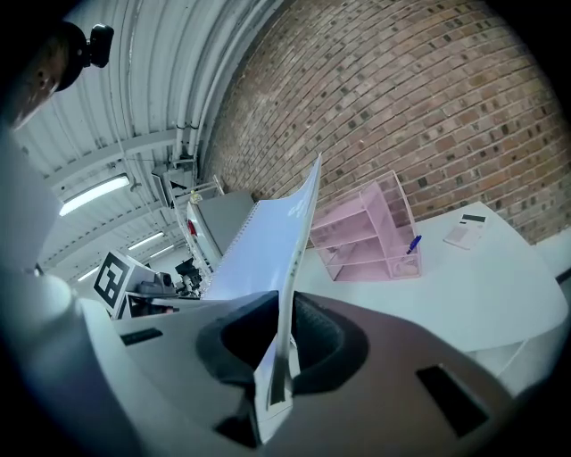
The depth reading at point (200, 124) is one hundred fifteen centimetres.
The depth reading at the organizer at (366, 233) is thirty-five centimetres.
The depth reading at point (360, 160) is sixty centimetres.
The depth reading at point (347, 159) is sixty-four centimetres.
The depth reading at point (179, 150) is one hundred thirty-three centimetres.
